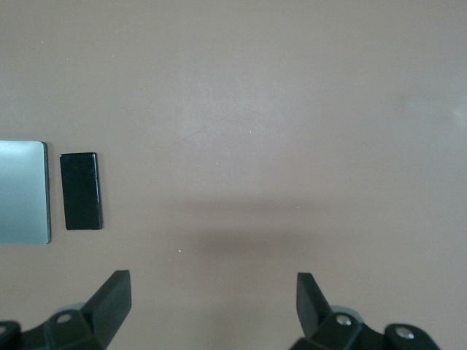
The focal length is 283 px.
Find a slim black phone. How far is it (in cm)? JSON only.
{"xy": [81, 191], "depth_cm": 56.6}
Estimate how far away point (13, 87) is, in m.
0.55
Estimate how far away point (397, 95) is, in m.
0.55
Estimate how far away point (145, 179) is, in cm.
56.9
